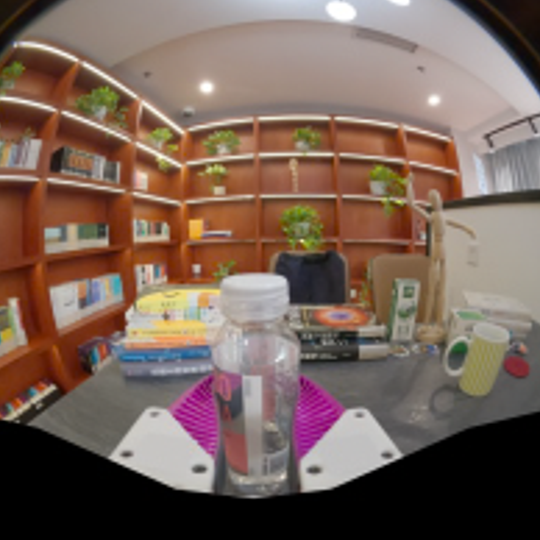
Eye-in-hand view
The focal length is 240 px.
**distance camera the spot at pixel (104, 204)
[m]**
Approximately 1.587m

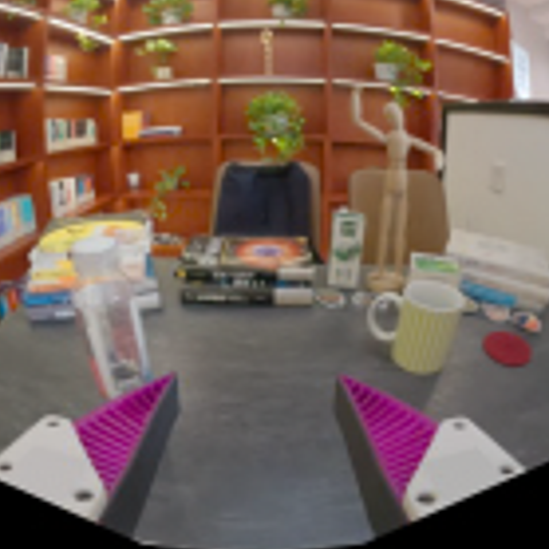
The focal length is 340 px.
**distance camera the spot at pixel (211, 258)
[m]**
Approximately 0.611m

